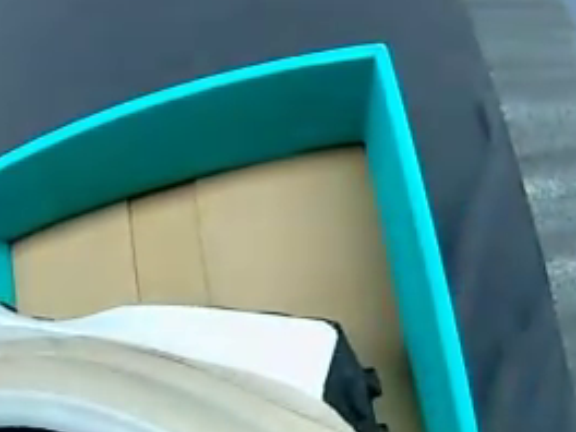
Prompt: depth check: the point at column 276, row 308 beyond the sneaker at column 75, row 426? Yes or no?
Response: yes

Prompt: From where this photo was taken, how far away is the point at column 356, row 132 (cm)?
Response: 35.8 centimeters

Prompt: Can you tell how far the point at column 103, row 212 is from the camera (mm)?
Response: 400 millimeters

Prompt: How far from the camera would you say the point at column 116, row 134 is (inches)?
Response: 11.2 inches

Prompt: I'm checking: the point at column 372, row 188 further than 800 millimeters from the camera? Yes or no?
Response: no

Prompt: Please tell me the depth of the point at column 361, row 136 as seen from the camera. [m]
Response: 0.370 meters

